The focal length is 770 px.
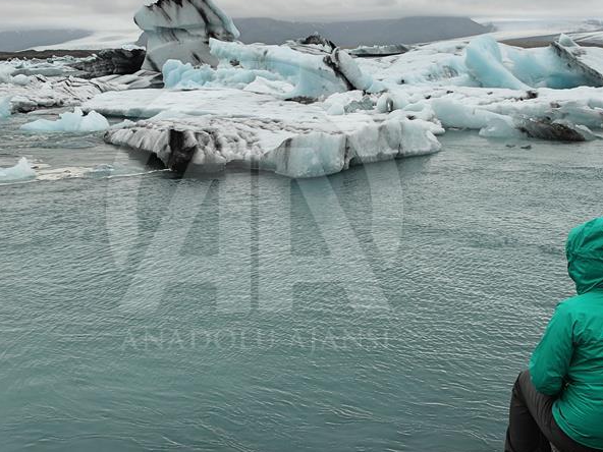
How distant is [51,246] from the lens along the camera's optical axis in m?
8.37

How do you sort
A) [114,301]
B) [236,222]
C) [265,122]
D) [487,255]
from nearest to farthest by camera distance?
[114,301] → [487,255] → [236,222] → [265,122]

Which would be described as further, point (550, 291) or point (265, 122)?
point (265, 122)

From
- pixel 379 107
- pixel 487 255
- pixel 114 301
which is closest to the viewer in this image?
pixel 114 301

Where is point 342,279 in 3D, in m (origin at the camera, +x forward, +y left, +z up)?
(7.40, -0.39, -0.51)

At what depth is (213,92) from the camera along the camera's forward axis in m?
21.7

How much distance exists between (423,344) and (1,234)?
5497mm

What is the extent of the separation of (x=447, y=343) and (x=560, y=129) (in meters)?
12.2

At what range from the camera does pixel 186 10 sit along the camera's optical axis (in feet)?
93.8

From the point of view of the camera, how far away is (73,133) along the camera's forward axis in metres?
18.6

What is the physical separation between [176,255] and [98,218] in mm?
2064

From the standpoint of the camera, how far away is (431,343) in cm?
574

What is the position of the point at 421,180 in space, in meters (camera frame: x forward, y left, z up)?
(12.43, -1.91, 0.73)

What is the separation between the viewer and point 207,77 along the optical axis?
26388mm

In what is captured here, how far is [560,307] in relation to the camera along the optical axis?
10.2 ft

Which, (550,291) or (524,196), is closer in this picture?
(550,291)

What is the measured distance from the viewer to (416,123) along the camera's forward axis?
14.8 m

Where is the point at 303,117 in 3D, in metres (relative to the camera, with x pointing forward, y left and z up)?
(16.75, -0.03, 2.37)

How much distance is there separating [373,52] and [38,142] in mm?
27805

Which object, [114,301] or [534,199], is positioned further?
[534,199]

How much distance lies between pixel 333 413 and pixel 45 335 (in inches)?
98.7

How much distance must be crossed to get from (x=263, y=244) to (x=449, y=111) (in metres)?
11.4

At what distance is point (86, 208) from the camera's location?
1030cm
